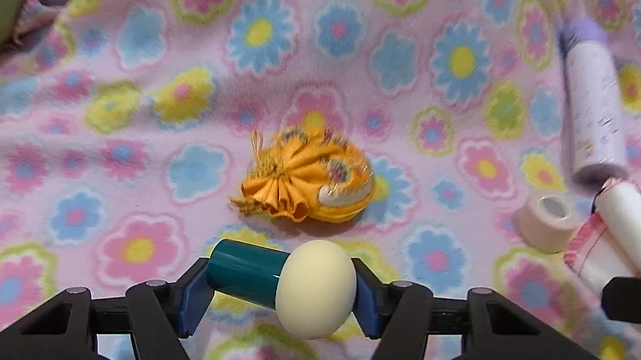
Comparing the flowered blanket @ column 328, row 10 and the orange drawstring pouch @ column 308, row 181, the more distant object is the flowered blanket.
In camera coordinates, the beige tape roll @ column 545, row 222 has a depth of 21 cm.
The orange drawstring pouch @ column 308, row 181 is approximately 8 cm in width.
